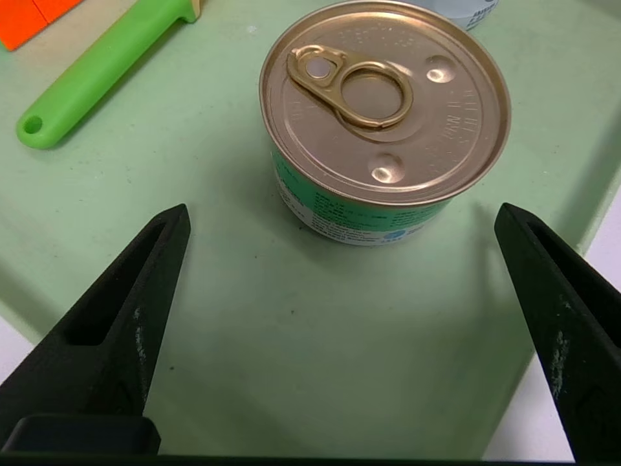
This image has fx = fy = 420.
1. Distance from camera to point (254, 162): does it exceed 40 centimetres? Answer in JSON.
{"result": false}
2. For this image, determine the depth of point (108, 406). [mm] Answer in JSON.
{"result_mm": 74}
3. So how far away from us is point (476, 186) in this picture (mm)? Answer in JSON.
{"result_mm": 155}
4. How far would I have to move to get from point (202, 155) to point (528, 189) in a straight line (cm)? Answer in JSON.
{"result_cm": 12.0}
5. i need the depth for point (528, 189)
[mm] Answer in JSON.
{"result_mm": 157}
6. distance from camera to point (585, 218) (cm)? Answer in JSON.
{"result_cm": 14.8}
